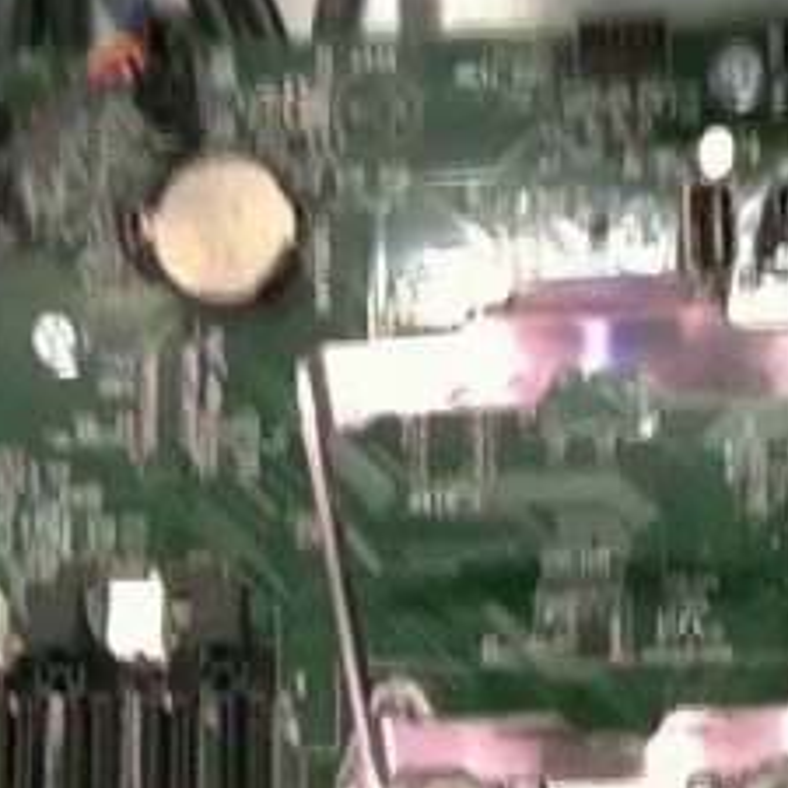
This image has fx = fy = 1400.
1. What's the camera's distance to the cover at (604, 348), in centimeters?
That's 18.1 cm.
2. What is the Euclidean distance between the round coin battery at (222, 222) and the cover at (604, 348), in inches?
2.1 in or so.
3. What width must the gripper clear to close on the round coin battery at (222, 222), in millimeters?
Something like 23 mm.
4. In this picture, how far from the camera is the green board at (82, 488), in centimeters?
Close to 18.8 cm.
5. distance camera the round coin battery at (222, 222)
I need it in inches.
Somewhere near 7.4 in.
